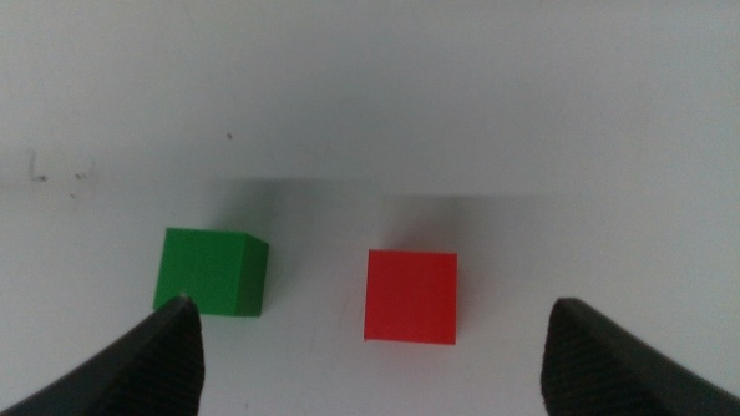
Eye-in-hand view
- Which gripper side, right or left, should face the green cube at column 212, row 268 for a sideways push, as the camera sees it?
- left
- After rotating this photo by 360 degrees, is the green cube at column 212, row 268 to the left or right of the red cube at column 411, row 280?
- left
